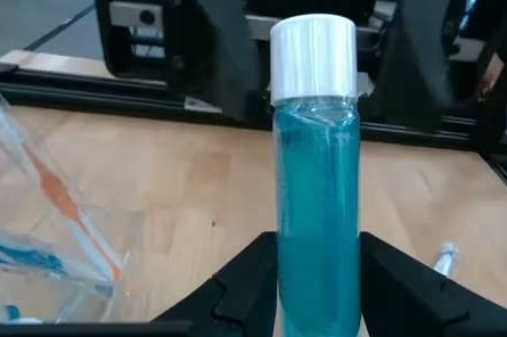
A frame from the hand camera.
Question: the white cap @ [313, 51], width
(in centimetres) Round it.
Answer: 2 centimetres.

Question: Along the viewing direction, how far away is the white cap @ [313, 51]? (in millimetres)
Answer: 87 millimetres.

